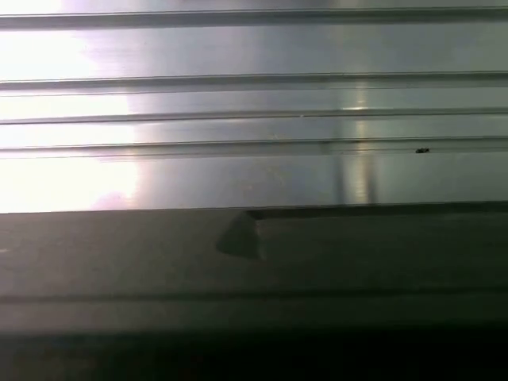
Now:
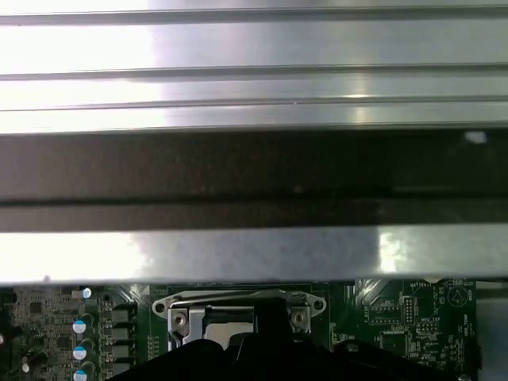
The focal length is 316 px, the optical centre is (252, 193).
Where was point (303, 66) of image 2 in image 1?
[302, 73]
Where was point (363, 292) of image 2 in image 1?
hidden
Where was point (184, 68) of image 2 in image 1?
[175, 75]
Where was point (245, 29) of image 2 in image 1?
[240, 34]
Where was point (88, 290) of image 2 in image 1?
hidden
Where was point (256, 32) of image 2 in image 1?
[252, 37]
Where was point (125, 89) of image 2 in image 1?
[112, 97]
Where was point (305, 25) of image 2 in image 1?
[304, 29]
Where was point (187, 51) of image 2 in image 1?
[178, 58]
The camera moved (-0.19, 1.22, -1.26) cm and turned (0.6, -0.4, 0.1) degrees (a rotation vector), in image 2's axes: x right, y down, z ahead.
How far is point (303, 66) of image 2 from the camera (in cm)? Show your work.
Match in image 1: (302, 73)
Lens distortion: small
Without the rotation = (302, 73) rotated by (-0.6, 0.4, -0.1) degrees = (304, 77)
Parallax in y = 77 − 66 = 11 px
Pixels from centre = 77 − 193 = -116 px
Depth = (focal length × move down − pixels from centre × move ahead) / parallax = (316 × 1.22 − (-116) × (-1.26)) / 11 = (385.52 − 146.16) / 11 = 239.36 / 11 = 21.8 cm
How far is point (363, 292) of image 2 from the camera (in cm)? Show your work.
Match in image 1: hidden, so can't triangulate
Depth ≈ 18.7 cm
